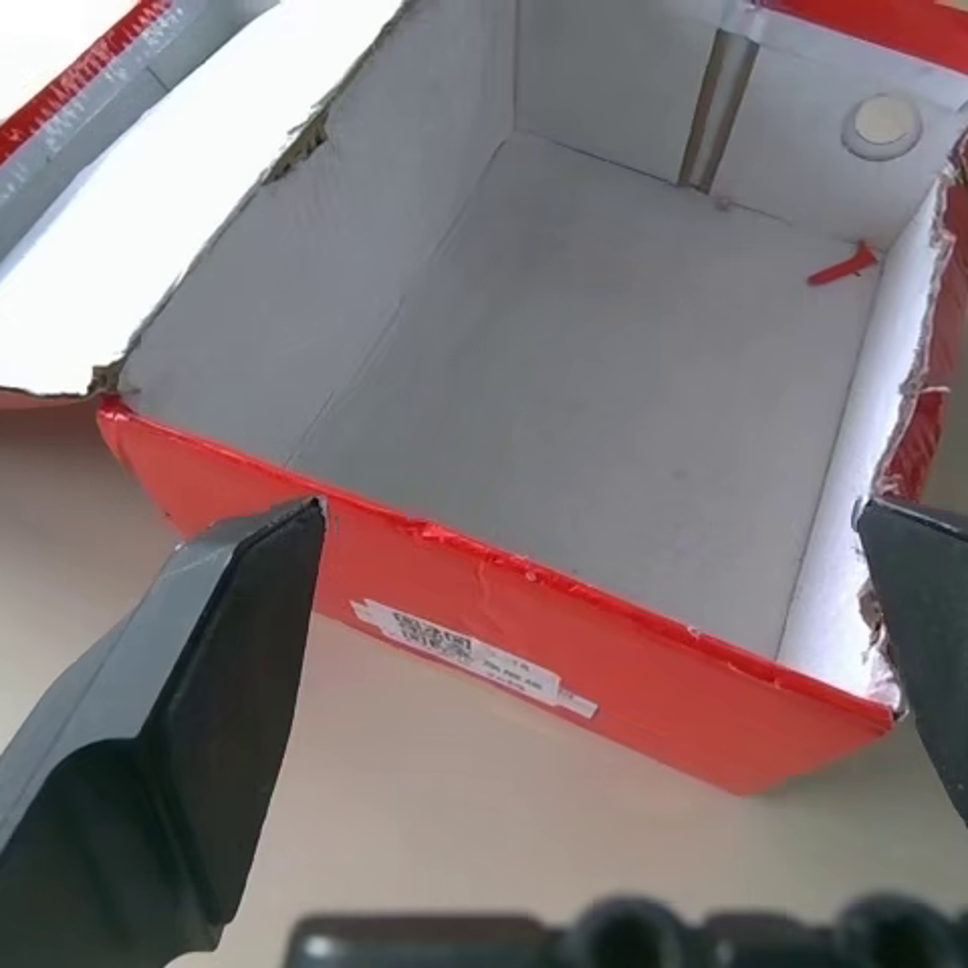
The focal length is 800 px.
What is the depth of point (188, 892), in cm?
6.7
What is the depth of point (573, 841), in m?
0.179
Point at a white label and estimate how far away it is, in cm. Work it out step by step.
Position in the image: (462, 650)
Opposite edges: (353, 605), (595, 706)
Size in pixels = √((595 − 353)² + (706 − 605)²) = 262 px
Real size ≈ 5.9 cm
Depth = focal length × real size ÷ size in pixels = 800 × 5.9 ÷ 262 = 18.0 cm
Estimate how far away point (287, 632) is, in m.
0.087
